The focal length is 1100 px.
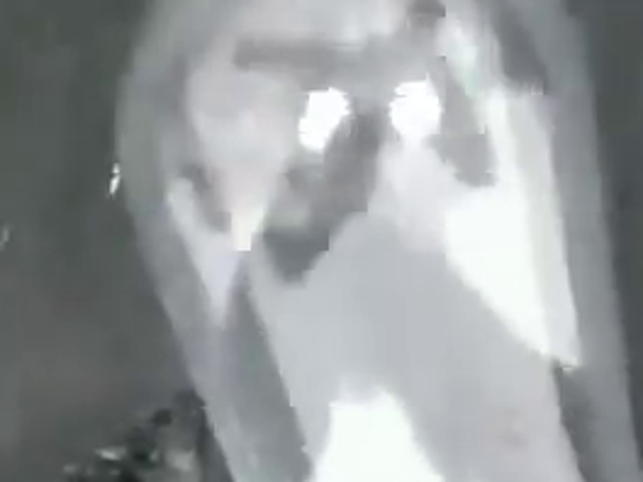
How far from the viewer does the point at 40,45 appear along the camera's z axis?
0.120 meters

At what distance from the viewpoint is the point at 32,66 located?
121 millimetres

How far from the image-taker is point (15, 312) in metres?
0.135

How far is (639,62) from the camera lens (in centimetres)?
13.1

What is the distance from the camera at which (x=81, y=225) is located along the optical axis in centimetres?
13.1

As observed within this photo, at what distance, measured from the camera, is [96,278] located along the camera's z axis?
0.442ft

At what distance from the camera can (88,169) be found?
0.418 ft

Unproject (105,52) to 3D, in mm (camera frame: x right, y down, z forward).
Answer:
(-23, -21, 121)

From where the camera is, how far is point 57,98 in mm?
123

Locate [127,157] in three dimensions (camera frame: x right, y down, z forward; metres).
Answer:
(-0.022, -0.009, 0.125)

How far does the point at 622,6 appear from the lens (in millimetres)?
127
